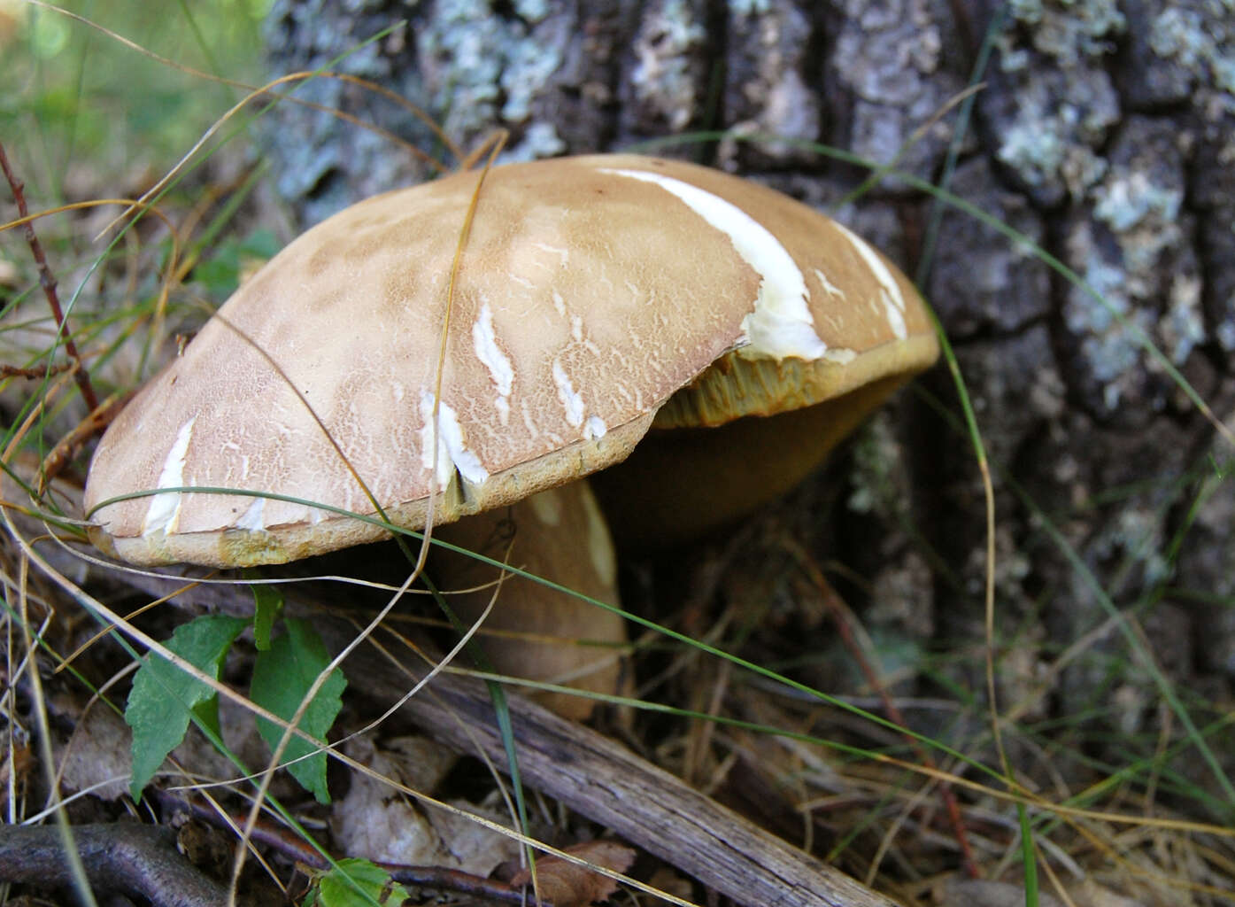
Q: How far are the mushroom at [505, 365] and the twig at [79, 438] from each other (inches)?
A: Close to 3.7 inches.
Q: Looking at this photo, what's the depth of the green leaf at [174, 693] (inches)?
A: 5.8 inches or so.
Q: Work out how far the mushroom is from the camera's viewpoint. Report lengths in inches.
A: It's roughly 5.4 inches from the lens.
